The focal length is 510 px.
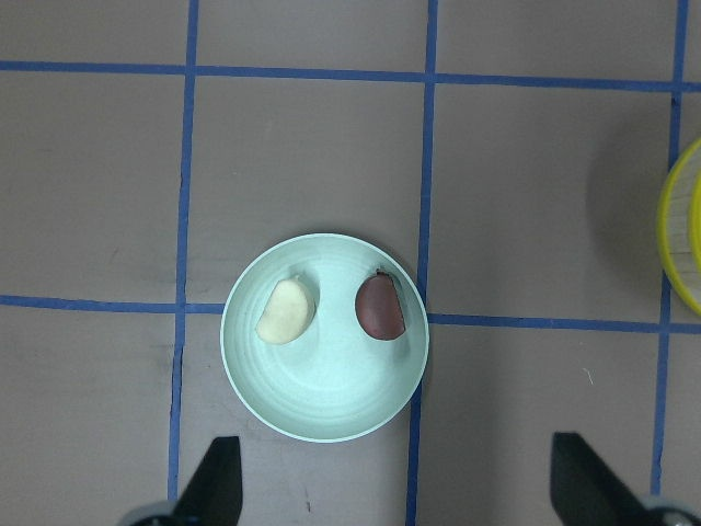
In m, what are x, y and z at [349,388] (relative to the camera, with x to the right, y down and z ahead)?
(-0.005, 0.126, 0.507)

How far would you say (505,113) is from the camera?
505 millimetres

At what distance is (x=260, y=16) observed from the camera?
51.1 centimetres

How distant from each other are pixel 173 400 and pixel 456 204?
0.35 meters

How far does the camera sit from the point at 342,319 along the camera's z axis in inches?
19.98

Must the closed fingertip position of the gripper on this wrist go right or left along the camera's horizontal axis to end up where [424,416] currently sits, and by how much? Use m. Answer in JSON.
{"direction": "right", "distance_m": 0.057}

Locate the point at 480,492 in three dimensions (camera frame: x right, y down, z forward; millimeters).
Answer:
(125, 231, 508)

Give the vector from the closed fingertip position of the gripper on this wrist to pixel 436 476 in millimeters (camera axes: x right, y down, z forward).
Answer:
(70, 156, 348)

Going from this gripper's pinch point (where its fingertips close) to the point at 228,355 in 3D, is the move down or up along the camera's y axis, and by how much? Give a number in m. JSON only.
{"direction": "down", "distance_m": 0.032}

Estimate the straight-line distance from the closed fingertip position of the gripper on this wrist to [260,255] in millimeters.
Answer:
348

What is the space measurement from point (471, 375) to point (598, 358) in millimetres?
127

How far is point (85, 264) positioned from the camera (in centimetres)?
51.6

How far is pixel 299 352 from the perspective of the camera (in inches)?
20.03

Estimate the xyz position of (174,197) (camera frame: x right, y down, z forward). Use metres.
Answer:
(-0.183, -0.065, 0.514)

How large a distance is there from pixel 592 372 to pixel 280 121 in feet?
1.31

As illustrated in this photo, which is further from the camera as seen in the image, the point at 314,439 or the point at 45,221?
the point at 45,221

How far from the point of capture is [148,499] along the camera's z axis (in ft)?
1.69

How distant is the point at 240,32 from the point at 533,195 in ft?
1.11

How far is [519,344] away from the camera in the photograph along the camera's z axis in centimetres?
50.6

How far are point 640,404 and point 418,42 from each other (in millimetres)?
424

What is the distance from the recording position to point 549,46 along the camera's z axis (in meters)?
0.50

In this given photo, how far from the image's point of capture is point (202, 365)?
0.51 metres

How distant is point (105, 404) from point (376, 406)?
0.905ft
